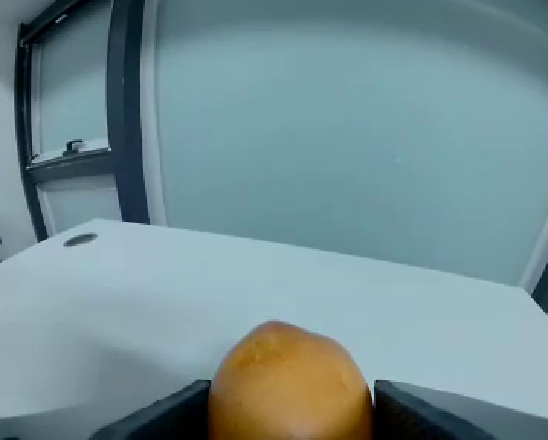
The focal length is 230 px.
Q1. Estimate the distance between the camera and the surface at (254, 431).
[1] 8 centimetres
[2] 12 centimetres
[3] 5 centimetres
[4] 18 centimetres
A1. [3]

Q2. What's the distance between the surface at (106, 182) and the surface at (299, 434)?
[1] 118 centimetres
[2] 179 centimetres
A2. [1]

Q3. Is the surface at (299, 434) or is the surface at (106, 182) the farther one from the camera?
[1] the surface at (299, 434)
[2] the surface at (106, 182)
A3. [2]

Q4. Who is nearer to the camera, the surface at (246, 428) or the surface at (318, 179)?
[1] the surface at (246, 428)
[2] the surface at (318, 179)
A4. [1]

